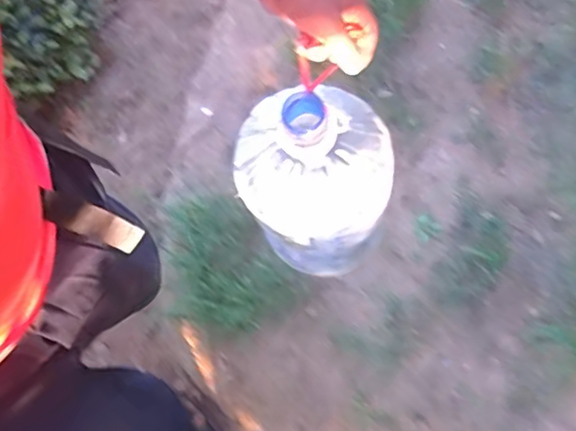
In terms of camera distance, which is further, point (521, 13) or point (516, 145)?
point (521, 13)

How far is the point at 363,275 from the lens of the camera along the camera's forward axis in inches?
52.38

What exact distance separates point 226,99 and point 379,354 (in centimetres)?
75.0

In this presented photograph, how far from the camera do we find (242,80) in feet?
5.073

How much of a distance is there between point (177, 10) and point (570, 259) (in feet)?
4.308

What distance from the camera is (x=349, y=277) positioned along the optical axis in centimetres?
132.3

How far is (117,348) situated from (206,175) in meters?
0.459

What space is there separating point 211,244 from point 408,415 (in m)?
0.548

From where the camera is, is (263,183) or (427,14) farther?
(427,14)

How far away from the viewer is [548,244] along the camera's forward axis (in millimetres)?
1353

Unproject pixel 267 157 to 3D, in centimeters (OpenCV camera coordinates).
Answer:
(-2.7, -7.7, 77.9)

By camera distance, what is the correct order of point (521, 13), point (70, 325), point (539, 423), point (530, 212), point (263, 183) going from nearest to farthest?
point (70, 325)
point (263, 183)
point (539, 423)
point (530, 212)
point (521, 13)

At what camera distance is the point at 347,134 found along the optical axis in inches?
30.36

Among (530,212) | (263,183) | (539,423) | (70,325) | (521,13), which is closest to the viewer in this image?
(70,325)

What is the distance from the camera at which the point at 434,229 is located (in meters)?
1.361

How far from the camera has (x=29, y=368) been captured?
2.052 feet

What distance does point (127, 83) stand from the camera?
5.470 feet

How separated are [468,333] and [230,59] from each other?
0.936 metres

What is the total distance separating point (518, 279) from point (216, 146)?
2.530 ft

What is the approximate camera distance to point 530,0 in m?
1.659

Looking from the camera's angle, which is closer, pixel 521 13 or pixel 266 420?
pixel 266 420

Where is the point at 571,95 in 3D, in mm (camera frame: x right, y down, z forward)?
(726, -308, 1503)

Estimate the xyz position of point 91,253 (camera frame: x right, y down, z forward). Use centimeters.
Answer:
(-23.1, 4.5, 69.2)
